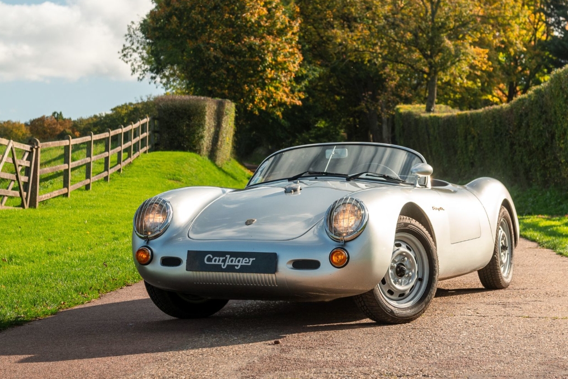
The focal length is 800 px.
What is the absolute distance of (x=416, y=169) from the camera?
6647 mm

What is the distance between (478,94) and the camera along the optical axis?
152 ft

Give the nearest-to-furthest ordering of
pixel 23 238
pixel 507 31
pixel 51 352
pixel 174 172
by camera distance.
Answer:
1. pixel 51 352
2. pixel 23 238
3. pixel 174 172
4. pixel 507 31

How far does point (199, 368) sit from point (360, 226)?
153cm

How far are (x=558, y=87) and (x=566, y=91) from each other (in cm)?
55

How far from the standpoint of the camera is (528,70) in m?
47.1

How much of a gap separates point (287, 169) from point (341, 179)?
62 cm

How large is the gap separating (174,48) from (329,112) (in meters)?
14.5

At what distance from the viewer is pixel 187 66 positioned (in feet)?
118

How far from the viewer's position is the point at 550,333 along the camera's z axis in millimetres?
5440

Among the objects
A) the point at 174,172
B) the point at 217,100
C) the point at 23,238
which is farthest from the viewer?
the point at 217,100

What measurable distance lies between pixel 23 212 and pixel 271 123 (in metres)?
31.0

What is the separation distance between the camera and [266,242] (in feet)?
18.2

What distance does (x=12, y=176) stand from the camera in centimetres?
1582

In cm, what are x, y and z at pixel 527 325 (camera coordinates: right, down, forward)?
(176, 98, 576)

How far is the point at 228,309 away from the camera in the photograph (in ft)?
23.0

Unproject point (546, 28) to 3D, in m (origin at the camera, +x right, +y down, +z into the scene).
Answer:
(16.27, -9.94, 48.03)

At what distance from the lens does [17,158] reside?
1624 centimetres

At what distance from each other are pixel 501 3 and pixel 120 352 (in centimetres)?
3945

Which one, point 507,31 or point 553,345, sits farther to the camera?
point 507,31

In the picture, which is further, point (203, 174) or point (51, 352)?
point (203, 174)

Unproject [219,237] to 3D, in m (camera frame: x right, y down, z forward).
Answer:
(-0.46, 0.33, 5.72)

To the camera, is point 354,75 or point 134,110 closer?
point 134,110
